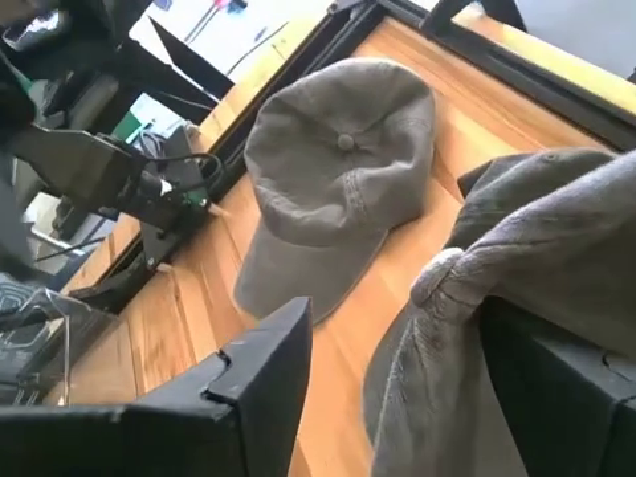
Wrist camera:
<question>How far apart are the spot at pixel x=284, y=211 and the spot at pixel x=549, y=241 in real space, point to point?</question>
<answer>0.313 metres.</answer>
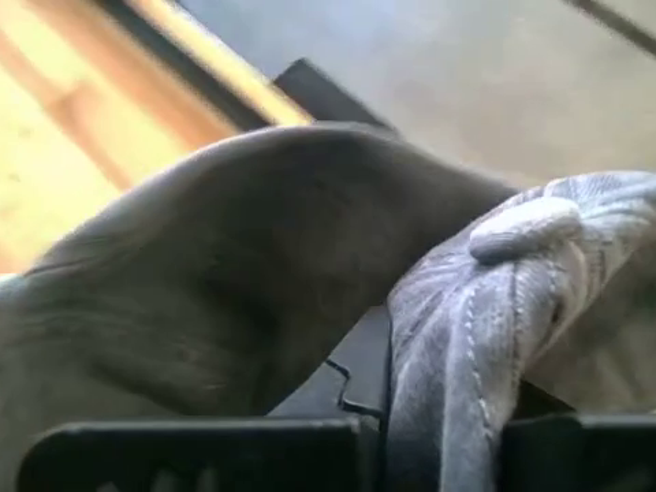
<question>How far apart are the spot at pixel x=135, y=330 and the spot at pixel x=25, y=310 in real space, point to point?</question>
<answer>0.029 metres.</answer>
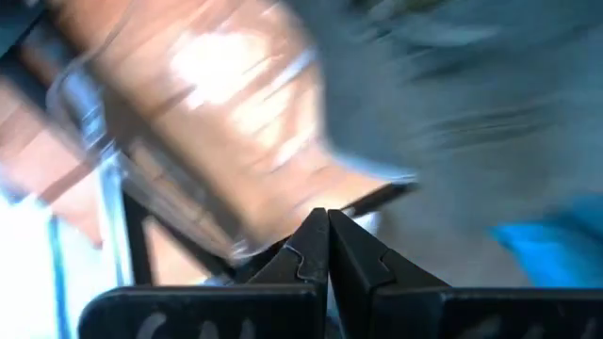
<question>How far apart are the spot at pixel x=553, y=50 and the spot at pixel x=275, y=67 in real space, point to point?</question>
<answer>0.245 metres.</answer>
